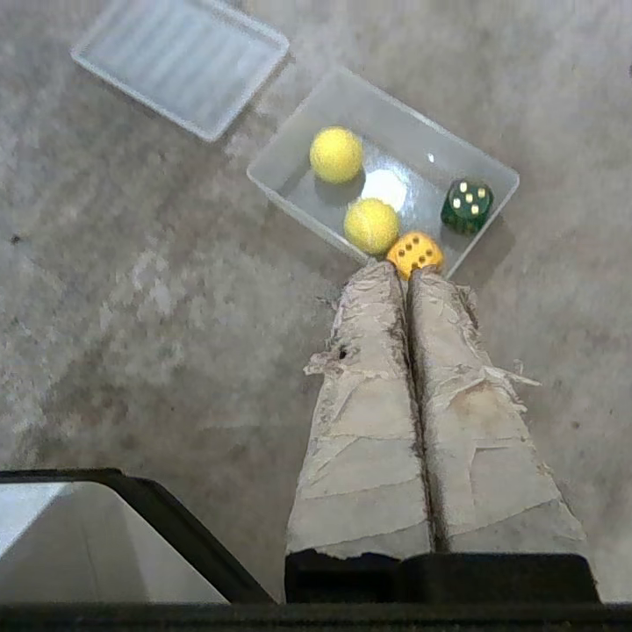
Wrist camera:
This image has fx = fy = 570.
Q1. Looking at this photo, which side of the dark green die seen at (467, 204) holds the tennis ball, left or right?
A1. left

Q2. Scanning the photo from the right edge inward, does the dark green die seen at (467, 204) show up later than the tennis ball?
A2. no

